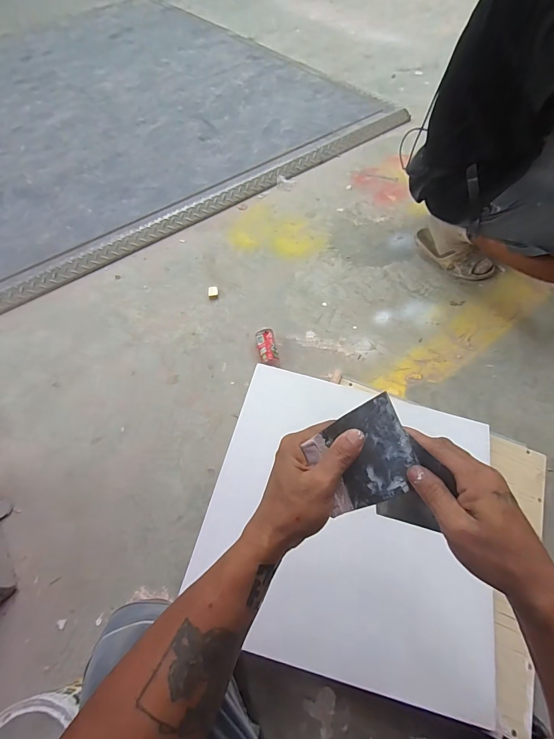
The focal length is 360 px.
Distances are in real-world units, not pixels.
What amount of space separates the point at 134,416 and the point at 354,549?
662mm

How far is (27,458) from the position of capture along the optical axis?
0.94 meters

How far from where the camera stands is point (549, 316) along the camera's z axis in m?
1.02

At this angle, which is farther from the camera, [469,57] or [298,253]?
[298,253]

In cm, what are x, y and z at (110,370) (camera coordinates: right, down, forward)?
(-49.4, 0.2, 106.5)

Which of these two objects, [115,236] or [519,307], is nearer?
[519,307]

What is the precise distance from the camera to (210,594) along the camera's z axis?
302 mm

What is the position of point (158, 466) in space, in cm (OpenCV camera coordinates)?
(-29.6, 24.2, 89.4)

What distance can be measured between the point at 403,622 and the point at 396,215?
125.7 centimetres

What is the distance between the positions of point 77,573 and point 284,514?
0.71m

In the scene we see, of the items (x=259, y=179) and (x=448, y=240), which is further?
(x=259, y=179)

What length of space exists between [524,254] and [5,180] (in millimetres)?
2022

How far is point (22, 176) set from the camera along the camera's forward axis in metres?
1.58

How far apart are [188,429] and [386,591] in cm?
58.6

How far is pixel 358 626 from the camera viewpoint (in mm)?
590

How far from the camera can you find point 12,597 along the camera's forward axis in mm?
747

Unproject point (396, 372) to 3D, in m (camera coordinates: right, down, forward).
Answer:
(0.328, 0.008, 0.987)

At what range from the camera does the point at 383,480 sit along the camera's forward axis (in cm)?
34.7

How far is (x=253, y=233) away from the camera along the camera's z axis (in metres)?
1.35

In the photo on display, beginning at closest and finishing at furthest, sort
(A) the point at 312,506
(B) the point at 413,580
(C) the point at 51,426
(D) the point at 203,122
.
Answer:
(A) the point at 312,506 → (B) the point at 413,580 → (C) the point at 51,426 → (D) the point at 203,122

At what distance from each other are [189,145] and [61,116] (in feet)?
2.72

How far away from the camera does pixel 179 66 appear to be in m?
2.10

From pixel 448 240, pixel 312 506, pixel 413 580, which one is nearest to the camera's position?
pixel 312 506
